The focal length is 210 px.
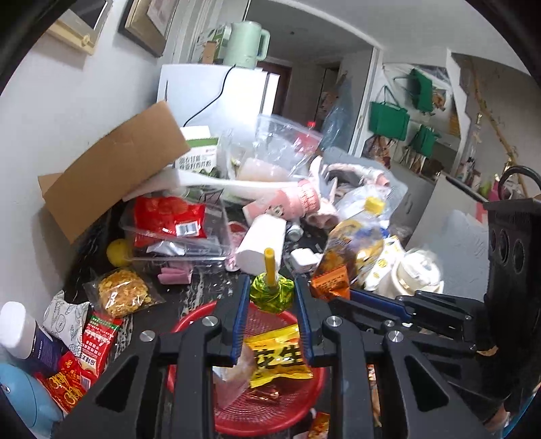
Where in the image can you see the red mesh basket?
(291, 410)

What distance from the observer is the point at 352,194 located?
550mm

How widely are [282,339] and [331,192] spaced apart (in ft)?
1.56

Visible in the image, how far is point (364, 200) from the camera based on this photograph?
0.52m

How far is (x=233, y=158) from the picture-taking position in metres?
0.55

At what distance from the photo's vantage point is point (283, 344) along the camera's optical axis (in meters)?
0.21

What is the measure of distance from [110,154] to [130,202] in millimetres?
128

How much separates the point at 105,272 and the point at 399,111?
220.8cm

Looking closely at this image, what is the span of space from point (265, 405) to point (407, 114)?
224.5 cm

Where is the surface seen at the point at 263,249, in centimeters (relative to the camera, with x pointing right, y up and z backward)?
(-1.1, -3.5, -36.0)

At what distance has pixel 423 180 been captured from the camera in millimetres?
1550

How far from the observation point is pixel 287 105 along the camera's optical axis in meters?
3.18

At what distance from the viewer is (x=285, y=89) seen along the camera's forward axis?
308.6 centimetres

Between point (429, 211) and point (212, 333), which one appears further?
point (429, 211)

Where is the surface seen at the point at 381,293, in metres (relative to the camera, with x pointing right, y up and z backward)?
(0.173, -0.100, -0.275)

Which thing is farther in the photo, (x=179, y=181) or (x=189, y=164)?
(x=189, y=164)

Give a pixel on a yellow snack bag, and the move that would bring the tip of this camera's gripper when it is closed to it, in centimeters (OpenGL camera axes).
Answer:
(277, 360), offset (1.0, -11.4, -7.1)

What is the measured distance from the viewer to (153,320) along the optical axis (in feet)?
0.83

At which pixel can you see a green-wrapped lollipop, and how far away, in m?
(272, 293), 0.115 m

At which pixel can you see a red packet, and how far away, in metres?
(169, 220), 0.344 metres

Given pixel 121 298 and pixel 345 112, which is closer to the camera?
pixel 121 298
